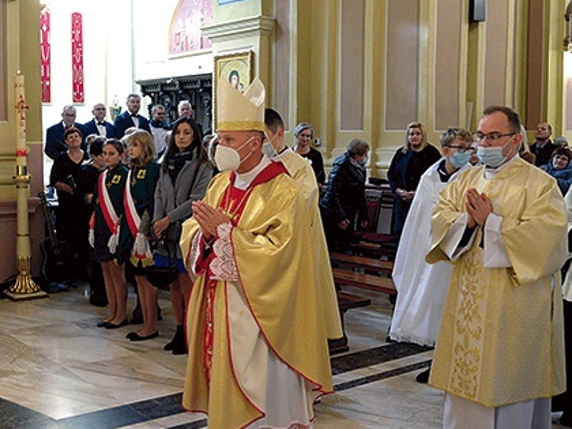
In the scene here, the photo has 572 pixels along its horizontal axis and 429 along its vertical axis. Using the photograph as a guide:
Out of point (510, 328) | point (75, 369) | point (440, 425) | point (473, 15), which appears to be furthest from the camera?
point (473, 15)

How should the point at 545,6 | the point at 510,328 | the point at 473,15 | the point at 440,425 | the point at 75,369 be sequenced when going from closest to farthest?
the point at 510,328 < the point at 440,425 < the point at 75,369 < the point at 473,15 < the point at 545,6

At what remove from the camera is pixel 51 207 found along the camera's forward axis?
907 centimetres

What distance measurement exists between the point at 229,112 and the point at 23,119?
5.02m

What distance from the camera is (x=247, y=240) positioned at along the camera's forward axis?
349 cm

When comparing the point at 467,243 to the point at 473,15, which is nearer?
the point at 467,243

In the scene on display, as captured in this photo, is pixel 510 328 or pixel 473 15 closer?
pixel 510 328

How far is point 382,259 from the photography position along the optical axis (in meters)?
8.30

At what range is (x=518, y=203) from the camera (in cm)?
382

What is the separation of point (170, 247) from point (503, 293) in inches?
120

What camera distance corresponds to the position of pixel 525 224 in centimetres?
373

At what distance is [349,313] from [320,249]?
2.71 meters

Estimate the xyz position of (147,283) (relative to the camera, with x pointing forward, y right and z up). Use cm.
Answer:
(666, -110, -55)

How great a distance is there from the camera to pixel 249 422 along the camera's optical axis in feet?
11.4

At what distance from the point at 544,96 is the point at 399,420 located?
9359mm

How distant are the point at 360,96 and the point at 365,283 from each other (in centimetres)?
404

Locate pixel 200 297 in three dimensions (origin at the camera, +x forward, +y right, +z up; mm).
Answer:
(3664, -373, -364)

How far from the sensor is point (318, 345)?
363cm

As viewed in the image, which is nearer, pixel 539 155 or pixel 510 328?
pixel 510 328

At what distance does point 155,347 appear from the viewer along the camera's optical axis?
6329mm

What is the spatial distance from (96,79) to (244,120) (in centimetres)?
1424

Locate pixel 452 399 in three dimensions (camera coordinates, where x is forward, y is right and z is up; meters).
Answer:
(3.93, 0.78, -0.86)

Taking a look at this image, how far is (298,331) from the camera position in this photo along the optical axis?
3583 millimetres
